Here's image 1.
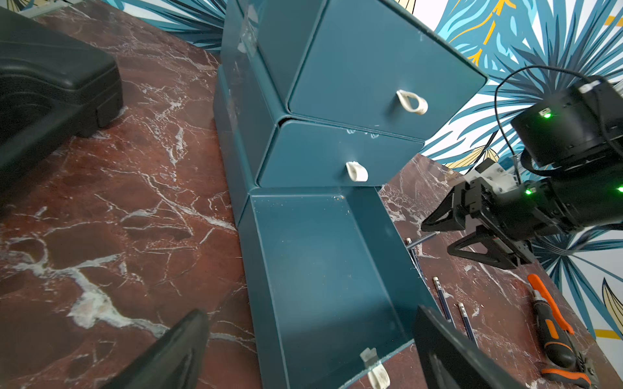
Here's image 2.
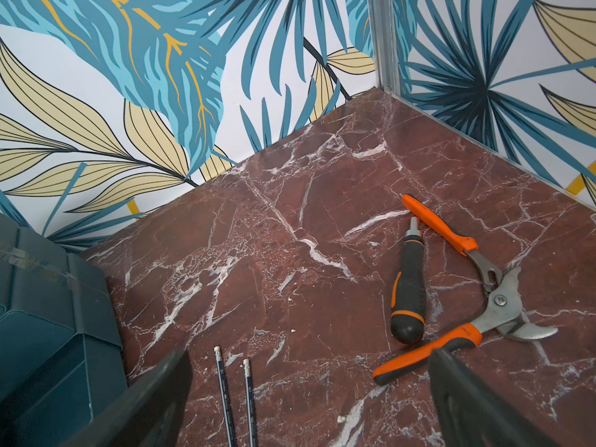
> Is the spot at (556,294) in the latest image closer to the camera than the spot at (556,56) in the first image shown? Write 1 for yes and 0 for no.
1
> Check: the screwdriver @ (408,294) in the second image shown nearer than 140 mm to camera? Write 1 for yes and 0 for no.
0
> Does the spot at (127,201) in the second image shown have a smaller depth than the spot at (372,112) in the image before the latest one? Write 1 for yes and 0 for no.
0
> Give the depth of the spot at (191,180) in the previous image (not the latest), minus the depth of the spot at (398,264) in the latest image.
-59 mm
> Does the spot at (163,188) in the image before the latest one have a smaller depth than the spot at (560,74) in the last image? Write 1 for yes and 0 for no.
1
